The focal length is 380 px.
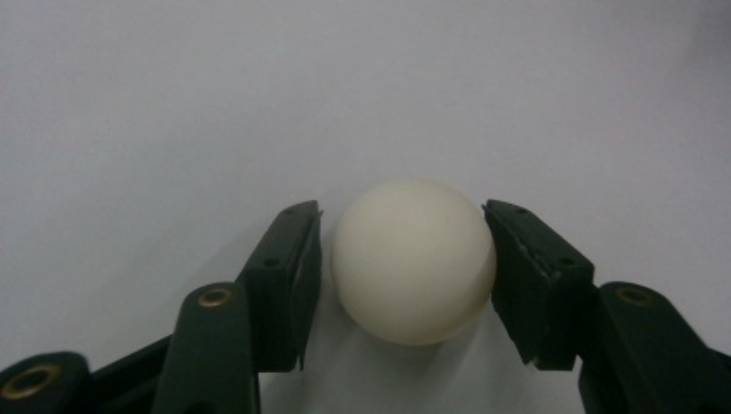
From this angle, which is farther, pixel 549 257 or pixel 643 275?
pixel 643 275

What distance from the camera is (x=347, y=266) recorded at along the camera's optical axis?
0.077 metres

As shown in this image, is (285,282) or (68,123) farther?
(68,123)

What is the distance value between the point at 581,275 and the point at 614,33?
181 millimetres

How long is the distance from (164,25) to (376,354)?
158 millimetres

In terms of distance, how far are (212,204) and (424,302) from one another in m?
0.080

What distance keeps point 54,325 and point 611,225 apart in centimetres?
17.3

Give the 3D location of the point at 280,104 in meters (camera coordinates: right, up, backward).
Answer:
(-0.033, 0.039, -0.143)

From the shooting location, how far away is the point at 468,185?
133 mm

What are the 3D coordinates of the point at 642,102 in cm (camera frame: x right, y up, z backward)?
(12.2, 4.6, -16.4)

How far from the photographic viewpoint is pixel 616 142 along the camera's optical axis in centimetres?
15.0

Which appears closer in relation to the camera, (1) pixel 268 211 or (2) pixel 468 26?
(1) pixel 268 211

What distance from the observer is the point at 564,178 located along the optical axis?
139mm

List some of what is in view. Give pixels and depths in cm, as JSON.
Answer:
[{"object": "white ball", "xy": [414, 261], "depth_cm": 6.9}]

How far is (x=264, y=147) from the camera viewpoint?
13.2 cm

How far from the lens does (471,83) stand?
0.521ft

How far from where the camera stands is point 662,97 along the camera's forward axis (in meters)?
0.167

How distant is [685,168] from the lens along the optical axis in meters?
0.147
